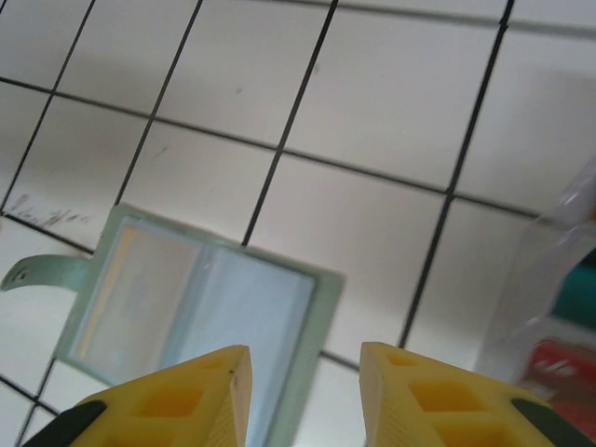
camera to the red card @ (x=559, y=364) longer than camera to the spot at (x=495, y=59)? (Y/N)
N.

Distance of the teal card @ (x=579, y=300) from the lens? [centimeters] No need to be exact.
Roughly 12 cm.

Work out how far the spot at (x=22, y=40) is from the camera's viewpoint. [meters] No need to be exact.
Roughly 0.30 m.

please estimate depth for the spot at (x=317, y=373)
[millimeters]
Roughly 189 mm.

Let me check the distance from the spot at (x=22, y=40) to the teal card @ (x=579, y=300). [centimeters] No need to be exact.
Roughly 41 cm.

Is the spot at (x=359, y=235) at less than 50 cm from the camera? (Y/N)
Y.

